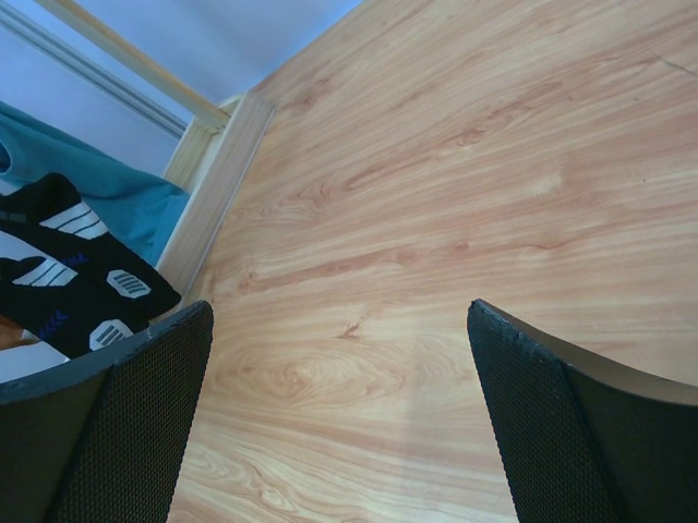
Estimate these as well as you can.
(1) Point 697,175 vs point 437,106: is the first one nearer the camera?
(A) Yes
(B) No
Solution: A
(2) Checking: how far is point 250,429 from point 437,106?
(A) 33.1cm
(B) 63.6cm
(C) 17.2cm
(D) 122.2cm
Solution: A
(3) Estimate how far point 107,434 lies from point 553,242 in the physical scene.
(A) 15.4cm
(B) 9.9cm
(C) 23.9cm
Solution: C
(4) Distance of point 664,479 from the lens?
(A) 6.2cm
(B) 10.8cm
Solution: A
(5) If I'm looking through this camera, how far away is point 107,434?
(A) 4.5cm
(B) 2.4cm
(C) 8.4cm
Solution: C
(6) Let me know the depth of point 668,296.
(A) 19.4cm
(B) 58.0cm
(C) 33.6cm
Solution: A
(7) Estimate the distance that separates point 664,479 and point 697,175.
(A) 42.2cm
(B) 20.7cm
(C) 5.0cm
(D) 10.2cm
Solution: B
